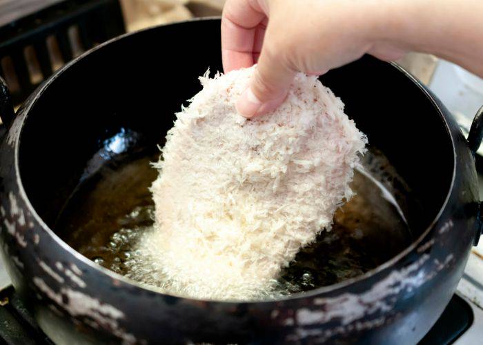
Estimate the real-world distance between pixel (290, 12) and the pot rim @ (154, 288).
Options: 7.4cm | 15.5cm
-> 15.5cm
Measured from the camera, is pixel (234, 227) farther than the pot rim @ (154, 288)?
Options: No | Yes
-> Yes
Which one is farther, camera-wise: pixel (235, 50) or pixel (290, 12)?
Options: pixel (235, 50) | pixel (290, 12)
-> pixel (235, 50)
Work out how far pixel (341, 289) is from the camera's viewpoint.
Options: 65.9cm | 37.0cm
-> 37.0cm
Pixel (235, 50) is how far from pixel (234, 227)?
Options: 6.4cm | 12.3cm
-> 12.3cm
